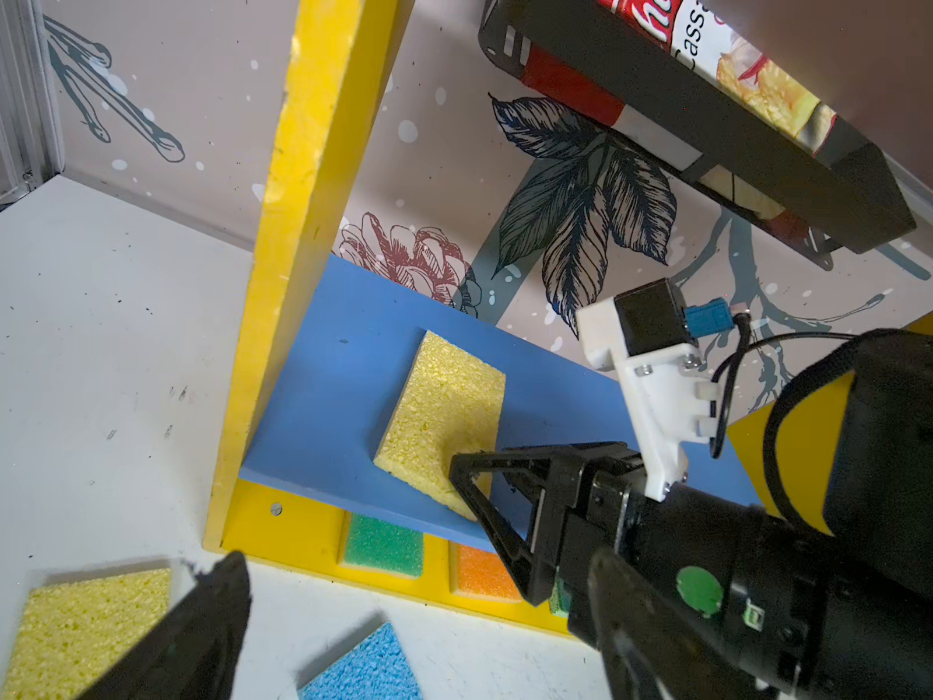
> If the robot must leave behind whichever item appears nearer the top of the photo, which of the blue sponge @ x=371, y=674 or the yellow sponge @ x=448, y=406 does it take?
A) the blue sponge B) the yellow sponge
A
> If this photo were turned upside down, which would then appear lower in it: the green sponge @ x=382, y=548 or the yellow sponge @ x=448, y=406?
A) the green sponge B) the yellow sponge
B
